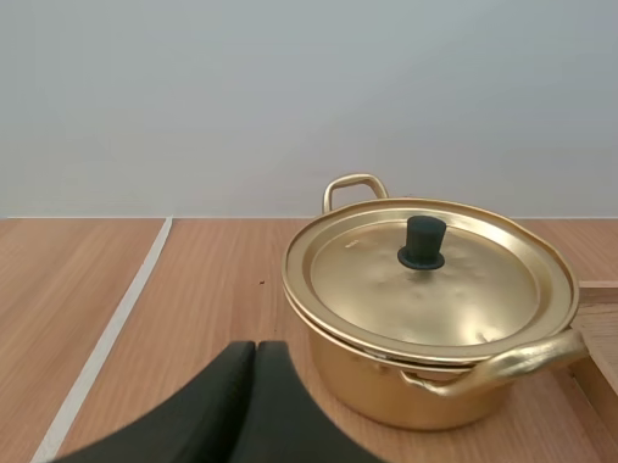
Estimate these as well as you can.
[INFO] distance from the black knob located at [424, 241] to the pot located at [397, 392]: 3 in
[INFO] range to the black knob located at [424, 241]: 11 in
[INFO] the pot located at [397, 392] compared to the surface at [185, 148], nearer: The pot located at [397, 392]
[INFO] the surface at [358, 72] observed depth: 17 in
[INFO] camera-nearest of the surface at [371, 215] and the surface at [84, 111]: The surface at [371, 215]
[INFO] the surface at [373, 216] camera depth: 14 in
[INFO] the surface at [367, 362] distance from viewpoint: 9 in
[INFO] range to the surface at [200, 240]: 18 in
